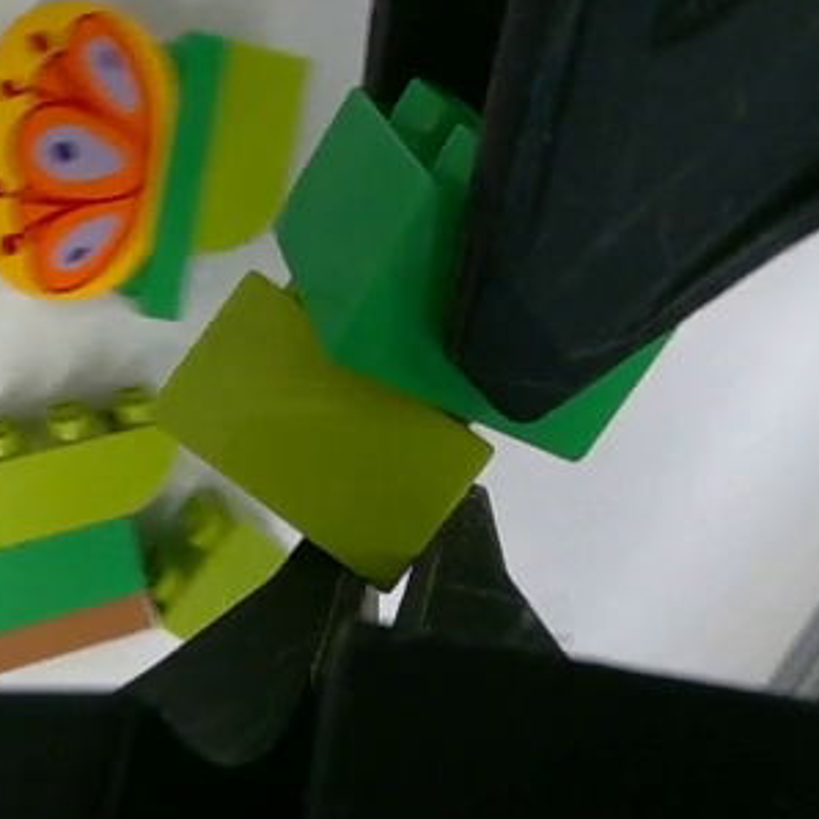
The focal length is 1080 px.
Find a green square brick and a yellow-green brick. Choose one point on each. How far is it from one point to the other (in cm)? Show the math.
Green square brick: pixel (372, 223), depth ≈ 10.2 cm
Yellow-green brick: pixel (364, 468), depth ≈ 11.2 cm
Gap in the image plane ≈ 2.4 cm
Depth gap = 11.2 - 10.2 = 1.0 cm
Total distance = √(gap in the image plane² + depth gap²) = √(2.4² + 1.0²) = 2.6 cm
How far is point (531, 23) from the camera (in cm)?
8.2
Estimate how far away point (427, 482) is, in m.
0.113
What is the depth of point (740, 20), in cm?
8.0
